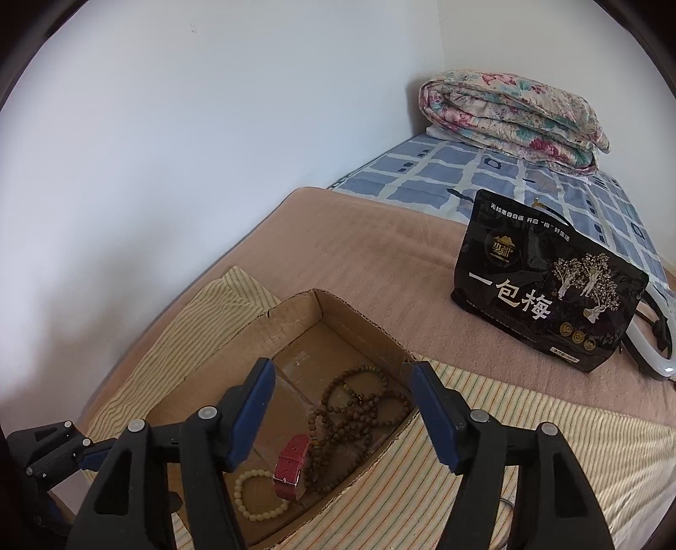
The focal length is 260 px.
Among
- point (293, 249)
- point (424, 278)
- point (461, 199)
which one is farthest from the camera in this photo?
point (461, 199)

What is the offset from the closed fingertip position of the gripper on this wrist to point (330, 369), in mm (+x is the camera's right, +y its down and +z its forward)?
(-12, 46, 149)

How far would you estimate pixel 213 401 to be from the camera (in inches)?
10.06

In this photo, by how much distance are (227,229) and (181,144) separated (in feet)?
0.634

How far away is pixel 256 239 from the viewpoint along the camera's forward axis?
1.562ft

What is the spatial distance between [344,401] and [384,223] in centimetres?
31.9

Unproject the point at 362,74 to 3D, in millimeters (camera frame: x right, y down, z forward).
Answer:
(64, -621, 539)

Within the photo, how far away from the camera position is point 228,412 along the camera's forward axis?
0.074 meters

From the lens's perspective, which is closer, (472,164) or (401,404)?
(401,404)

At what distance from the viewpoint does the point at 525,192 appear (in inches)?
20.53

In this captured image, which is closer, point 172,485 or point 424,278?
point 172,485

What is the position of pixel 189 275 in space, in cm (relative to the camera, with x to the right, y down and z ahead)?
(-28.2, -3.5, 42.8)

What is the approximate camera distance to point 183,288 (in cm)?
42.5

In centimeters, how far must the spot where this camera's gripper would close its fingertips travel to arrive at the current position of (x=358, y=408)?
13.8

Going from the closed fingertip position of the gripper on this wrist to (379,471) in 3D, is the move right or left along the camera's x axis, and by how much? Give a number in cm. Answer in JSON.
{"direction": "right", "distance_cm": 3.6}

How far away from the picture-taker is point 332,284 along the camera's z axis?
1.233ft

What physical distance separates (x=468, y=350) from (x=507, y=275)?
99mm

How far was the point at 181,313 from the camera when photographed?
0.368 meters

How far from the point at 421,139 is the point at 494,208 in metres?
0.813

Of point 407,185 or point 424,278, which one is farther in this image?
point 407,185

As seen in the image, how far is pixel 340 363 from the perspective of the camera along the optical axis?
0.924 feet

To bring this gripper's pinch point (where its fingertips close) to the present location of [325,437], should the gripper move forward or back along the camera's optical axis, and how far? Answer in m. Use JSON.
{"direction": "forward", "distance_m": 0.099}

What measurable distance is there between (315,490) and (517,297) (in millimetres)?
298

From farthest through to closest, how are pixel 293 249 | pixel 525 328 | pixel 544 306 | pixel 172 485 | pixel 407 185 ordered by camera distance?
pixel 407 185 > pixel 293 249 > pixel 525 328 > pixel 544 306 > pixel 172 485

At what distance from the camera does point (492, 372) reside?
25.0cm

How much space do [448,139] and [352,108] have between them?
45.0 cm

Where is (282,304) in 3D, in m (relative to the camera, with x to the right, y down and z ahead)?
(-0.062, 0.011, 0.273)
